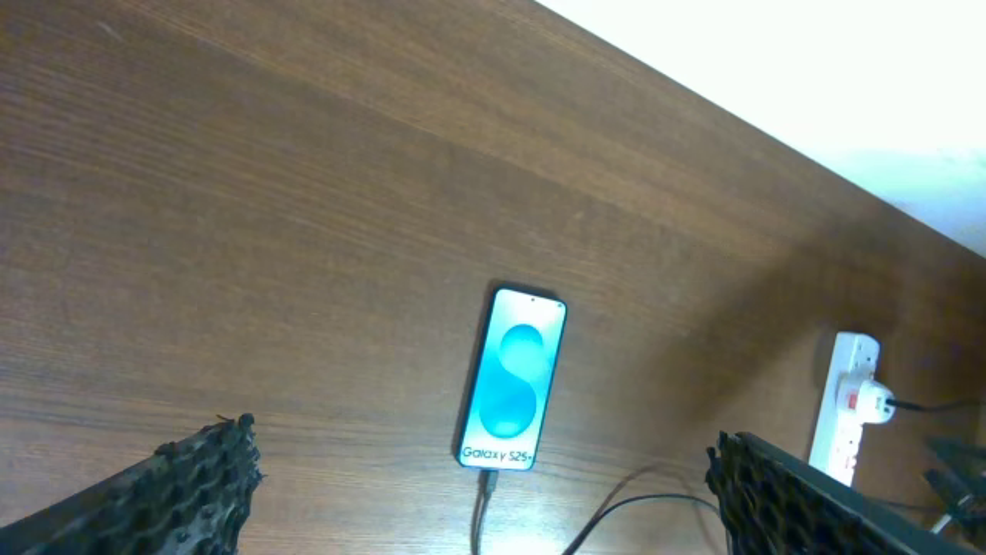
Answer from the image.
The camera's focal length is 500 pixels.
Operator: From fingertips to the phone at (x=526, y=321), what's the distance? (in millimetres) Leave out the unit.
Robot: 352
